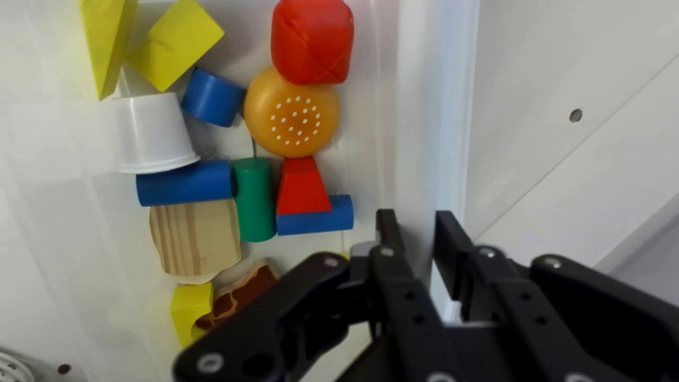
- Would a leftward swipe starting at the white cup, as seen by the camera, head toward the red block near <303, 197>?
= no
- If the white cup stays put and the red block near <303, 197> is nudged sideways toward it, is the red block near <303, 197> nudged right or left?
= left
